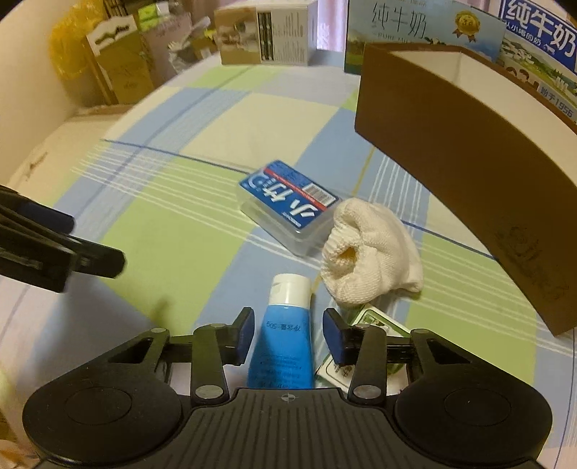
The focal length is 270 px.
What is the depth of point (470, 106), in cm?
15.9
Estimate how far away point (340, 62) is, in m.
0.45
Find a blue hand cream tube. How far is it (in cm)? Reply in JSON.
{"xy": [281, 363], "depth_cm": 15.8}
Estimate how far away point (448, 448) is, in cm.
3.5
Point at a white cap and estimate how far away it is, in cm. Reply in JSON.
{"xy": [291, 289], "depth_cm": 17.4}
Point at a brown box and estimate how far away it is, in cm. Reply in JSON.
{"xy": [473, 132], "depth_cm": 17.0}
